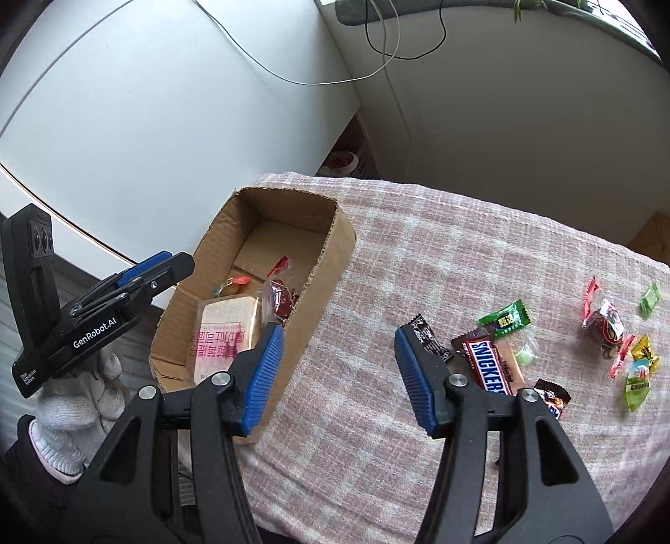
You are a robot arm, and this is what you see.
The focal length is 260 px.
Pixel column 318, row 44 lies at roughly 0.414 m from the camera.
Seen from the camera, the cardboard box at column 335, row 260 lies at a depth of 0.241 m.
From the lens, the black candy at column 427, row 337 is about 0.204 m away.
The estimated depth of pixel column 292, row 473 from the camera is 0.188 m.
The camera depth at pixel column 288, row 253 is 0.305 m.
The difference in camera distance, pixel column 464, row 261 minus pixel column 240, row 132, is -0.133 m.
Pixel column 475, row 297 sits 0.211 m from the camera.
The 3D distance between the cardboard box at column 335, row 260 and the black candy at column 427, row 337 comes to 0.109 m.
